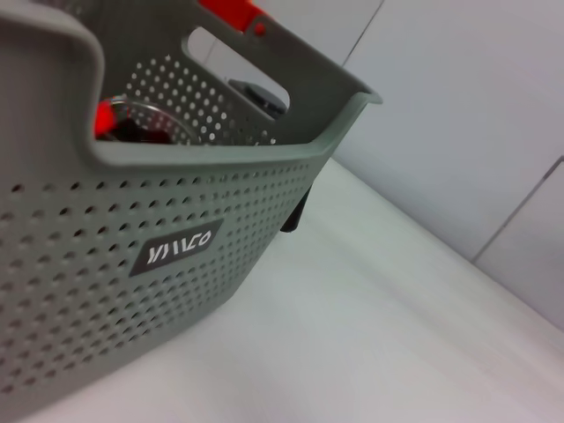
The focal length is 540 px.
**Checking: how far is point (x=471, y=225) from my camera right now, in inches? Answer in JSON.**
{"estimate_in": 35.9}

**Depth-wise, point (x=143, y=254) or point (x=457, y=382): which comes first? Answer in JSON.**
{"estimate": "point (x=143, y=254)"}

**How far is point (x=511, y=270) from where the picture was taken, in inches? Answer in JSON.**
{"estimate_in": 35.0}

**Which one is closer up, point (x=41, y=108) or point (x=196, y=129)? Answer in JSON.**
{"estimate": "point (x=41, y=108)"}

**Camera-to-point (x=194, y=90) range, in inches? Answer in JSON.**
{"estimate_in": 18.0}

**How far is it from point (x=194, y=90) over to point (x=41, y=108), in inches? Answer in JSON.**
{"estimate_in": 12.7}

